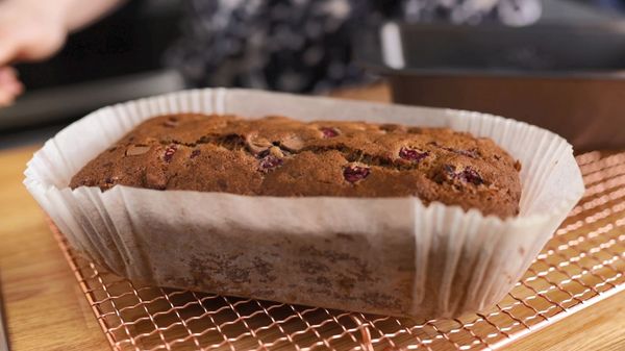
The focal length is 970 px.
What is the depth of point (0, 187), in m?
0.643
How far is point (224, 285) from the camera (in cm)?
48.0
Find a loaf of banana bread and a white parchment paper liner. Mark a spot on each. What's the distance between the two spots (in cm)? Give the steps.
Loaf of banana bread: at (310, 160), depth ≈ 48.9 cm
White parchment paper liner: at (311, 226), depth ≈ 44.3 cm
Gap in the image plane ≈ 3.1 cm
Depth gap = 48.9 - 44.3 = 4.6 cm
Straight-line distance = √(gap in the image plane² + depth gap²) = √(3.1² + 4.6²) = 5.5 cm
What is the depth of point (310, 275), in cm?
46.1
